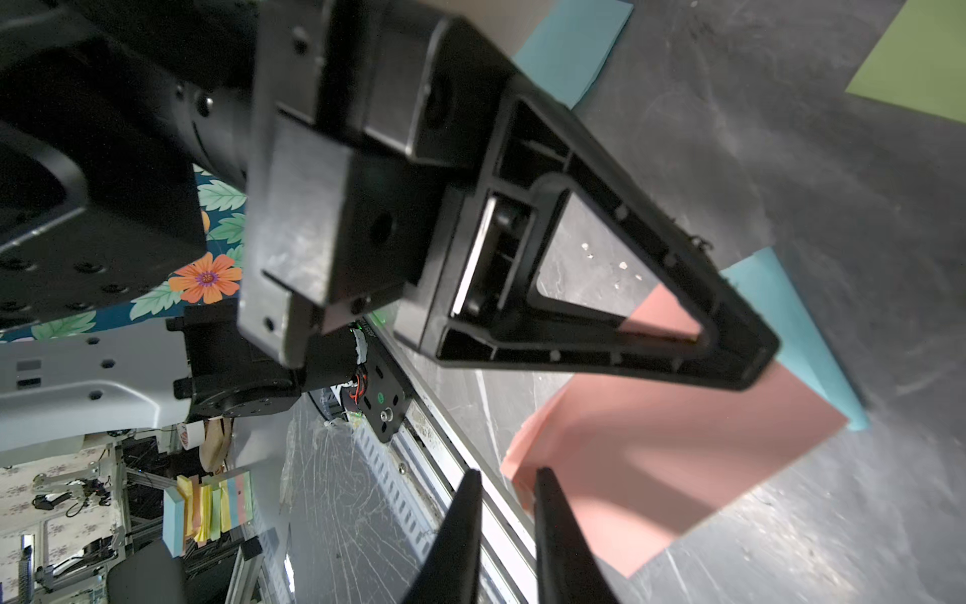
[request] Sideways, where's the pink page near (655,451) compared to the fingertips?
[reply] 4.3 cm right, roughly.
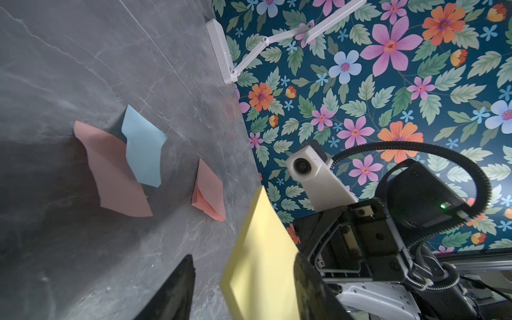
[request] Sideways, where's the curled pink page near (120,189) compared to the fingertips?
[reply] 11.0 cm left, roughly.
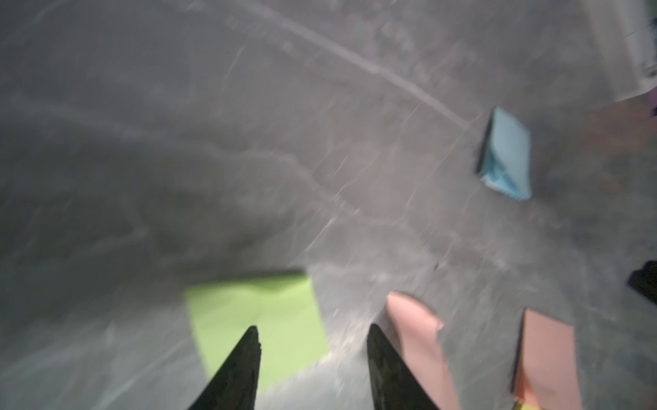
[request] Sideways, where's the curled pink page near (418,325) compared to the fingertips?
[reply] 7.8 cm right, roughly.
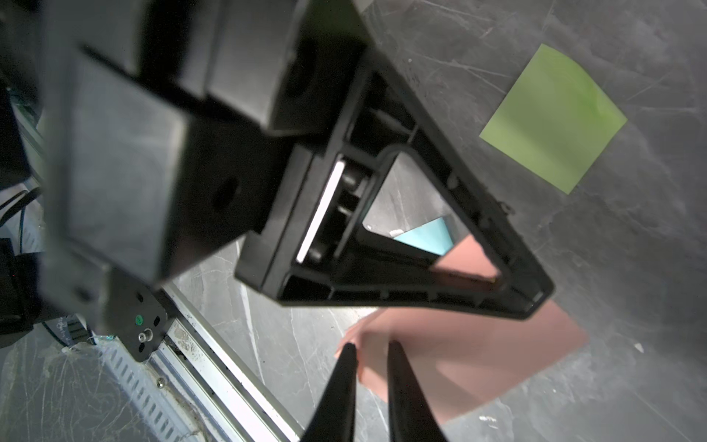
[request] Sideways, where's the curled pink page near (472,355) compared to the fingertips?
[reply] 3.7 cm right, roughly.
